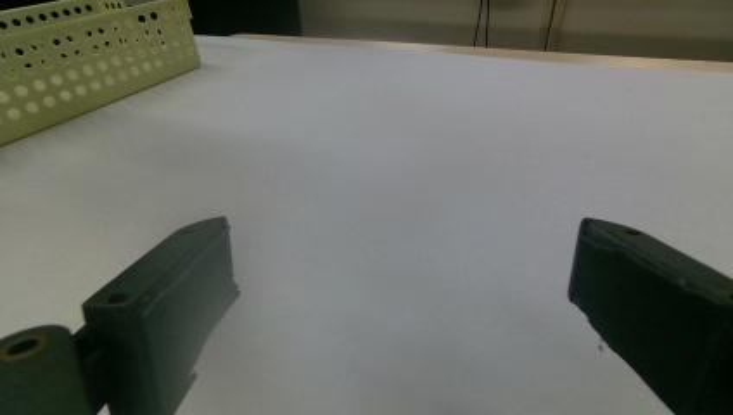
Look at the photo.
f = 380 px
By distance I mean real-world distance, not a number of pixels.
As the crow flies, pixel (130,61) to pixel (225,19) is 906 mm.
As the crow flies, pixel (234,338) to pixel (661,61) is 511 mm.
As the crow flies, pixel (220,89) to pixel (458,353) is 378 mm.
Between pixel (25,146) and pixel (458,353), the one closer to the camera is pixel (458,353).
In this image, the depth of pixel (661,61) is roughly 415 mm.
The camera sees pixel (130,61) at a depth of 404 mm.
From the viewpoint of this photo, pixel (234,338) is 161 mm away.
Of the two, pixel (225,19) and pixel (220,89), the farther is pixel (225,19).
